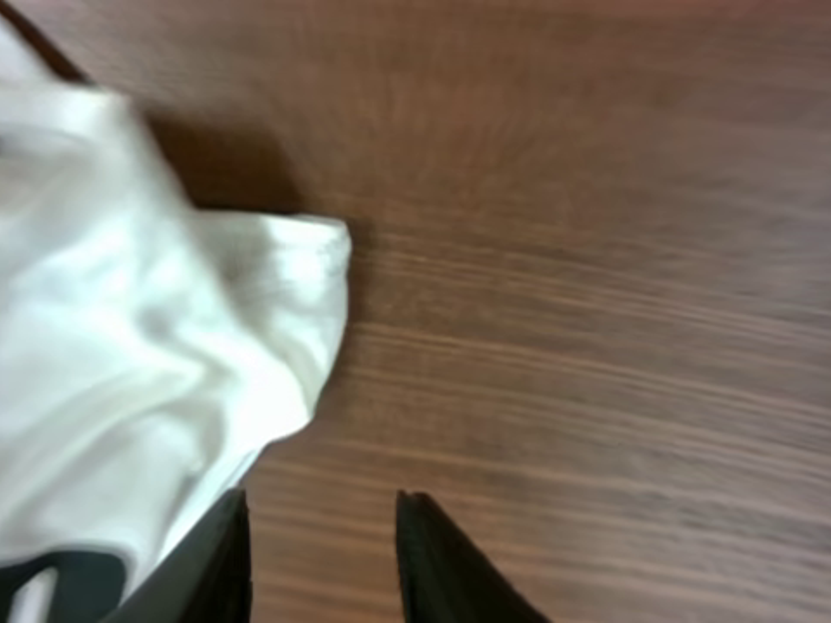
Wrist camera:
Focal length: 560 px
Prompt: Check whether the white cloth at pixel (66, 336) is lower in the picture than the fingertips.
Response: no

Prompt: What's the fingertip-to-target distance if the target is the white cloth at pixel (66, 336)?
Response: roughly 9.6 centimetres

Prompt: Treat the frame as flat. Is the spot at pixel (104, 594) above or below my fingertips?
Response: below

